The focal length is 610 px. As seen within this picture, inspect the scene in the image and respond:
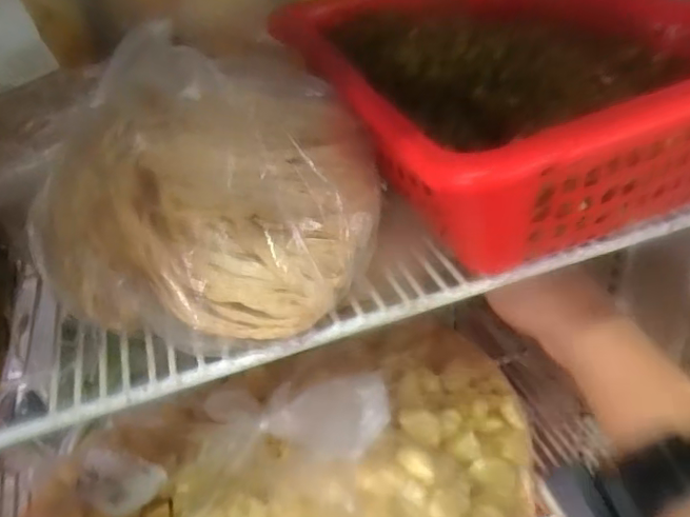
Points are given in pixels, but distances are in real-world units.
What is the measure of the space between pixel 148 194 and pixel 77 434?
246mm

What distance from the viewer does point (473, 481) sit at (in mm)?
353

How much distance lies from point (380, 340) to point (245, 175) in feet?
0.687

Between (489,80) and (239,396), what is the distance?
234mm

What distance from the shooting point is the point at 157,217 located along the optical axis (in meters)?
0.245

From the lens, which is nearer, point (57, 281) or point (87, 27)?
point (57, 281)

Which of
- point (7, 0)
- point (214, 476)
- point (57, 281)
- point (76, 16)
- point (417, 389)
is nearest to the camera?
point (57, 281)

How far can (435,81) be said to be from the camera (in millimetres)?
291

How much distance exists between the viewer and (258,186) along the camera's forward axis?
9.67 inches

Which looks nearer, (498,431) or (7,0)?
(498,431)

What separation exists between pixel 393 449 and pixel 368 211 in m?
0.150

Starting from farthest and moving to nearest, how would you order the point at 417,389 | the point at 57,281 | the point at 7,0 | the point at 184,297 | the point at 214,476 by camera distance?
the point at 7,0 > the point at 417,389 > the point at 214,476 > the point at 57,281 > the point at 184,297

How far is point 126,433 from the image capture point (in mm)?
387

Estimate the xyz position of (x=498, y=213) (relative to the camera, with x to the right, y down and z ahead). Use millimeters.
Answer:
(61, -18, 243)

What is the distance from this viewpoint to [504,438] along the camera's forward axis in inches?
15.07

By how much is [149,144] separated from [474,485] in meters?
0.257

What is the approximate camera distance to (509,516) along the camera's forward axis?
1.152ft

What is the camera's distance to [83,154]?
26.6 centimetres

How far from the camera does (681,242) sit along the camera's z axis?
37.6 cm

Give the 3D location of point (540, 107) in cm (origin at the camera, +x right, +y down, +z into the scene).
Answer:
(8.7, -6.7, 26.8)

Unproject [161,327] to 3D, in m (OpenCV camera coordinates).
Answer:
(-0.075, 0.028, 0.250)

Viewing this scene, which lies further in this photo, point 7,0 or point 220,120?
point 7,0

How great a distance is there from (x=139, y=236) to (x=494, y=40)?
0.200 meters
